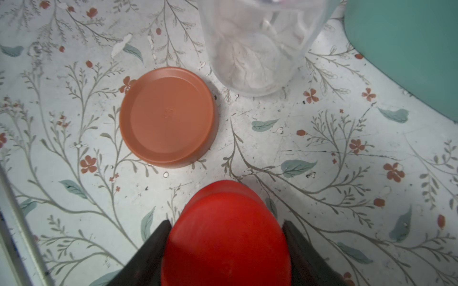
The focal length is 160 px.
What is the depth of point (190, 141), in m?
0.13
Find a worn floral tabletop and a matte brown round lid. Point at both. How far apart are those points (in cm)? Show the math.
Worn floral tabletop: pixel (322, 153), depth ≈ 14.5 cm
Matte brown round lid: pixel (168, 116), depth ≈ 13.5 cm
Difference across the image ≈ 13.9 cm
Depth difference = 14.5 - 13.5 = 1.0 cm
Distance = √(difference across the image² + depth difference²) = √(13.9² + 1.0²) = 13.9 cm
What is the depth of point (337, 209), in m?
0.14
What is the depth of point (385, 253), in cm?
12.9
